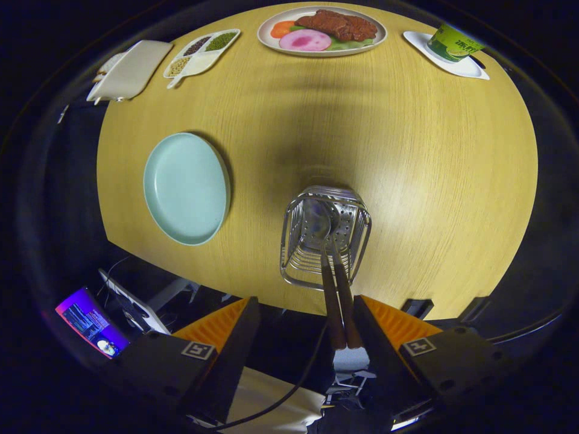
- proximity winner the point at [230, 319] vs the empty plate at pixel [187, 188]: The point at [230, 319]
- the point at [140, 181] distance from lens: 13.3 inches
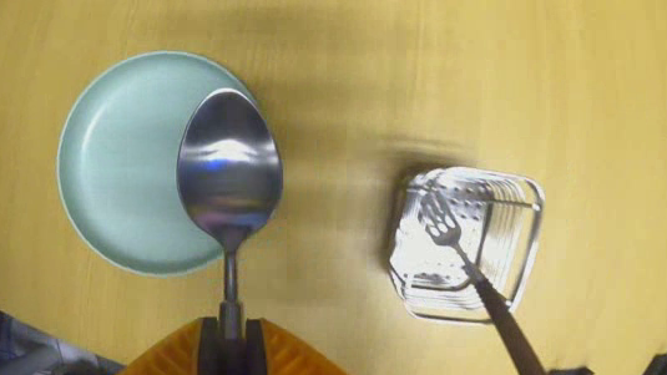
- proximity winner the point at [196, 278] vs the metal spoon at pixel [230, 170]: The metal spoon at pixel [230, 170]
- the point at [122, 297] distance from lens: 13.3 inches
